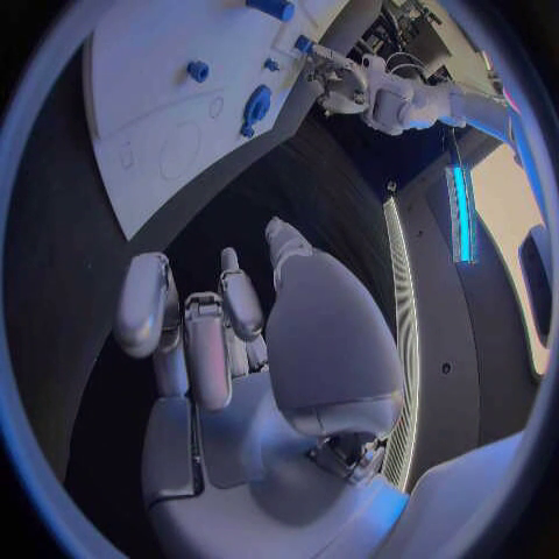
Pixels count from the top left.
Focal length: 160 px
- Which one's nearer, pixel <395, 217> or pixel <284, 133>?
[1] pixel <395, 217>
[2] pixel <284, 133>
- 2
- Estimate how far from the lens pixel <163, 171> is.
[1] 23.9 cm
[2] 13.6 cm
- 2
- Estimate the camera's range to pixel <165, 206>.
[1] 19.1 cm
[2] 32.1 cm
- 1
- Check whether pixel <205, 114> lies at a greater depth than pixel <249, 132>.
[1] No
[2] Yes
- 1
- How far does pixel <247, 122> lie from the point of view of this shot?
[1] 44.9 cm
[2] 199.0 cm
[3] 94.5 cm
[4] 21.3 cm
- 4
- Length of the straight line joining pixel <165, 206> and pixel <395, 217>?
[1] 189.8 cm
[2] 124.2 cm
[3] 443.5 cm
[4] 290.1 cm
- 4
